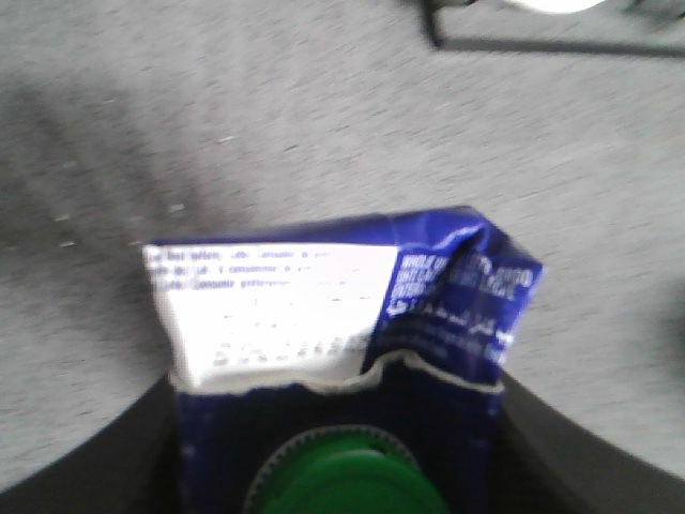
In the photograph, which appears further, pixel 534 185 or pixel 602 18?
pixel 602 18

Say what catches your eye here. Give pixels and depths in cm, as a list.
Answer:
- carton (321, 301): 7.7 cm
- green cap (343, 481): 7.5 cm

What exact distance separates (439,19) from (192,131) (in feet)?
0.584

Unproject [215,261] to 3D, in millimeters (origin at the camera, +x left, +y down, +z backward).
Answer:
(17, 4, -69)

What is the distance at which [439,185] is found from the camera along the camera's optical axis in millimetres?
330

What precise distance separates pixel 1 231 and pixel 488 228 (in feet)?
0.917

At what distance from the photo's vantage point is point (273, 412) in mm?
81

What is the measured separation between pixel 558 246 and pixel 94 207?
0.276 m

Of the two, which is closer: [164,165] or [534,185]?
[164,165]

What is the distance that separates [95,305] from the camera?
0.275 m

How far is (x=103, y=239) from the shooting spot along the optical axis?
284 mm

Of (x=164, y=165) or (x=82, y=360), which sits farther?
(x=164, y=165)

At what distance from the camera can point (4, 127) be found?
289 mm

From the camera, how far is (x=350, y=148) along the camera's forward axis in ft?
1.065

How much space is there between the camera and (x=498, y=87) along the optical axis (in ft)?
1.163

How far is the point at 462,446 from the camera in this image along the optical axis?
8.2 centimetres

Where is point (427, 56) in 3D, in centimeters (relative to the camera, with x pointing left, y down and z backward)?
(-5.6, -11.8, -35.0)

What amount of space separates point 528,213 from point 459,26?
0.133 m
